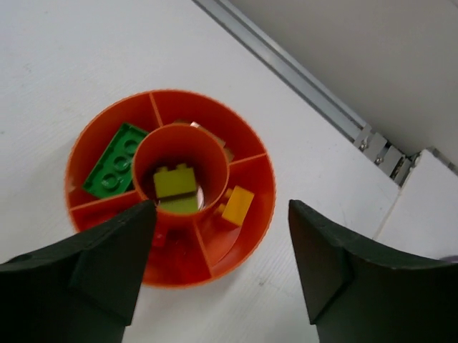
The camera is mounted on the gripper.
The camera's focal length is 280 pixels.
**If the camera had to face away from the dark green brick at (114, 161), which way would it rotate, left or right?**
right

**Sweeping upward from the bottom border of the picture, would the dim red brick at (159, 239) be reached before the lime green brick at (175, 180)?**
yes

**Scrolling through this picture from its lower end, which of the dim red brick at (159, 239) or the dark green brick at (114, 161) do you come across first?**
the dim red brick

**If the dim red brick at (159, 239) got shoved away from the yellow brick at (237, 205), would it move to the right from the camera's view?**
no

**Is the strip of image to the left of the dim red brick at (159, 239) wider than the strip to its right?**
no

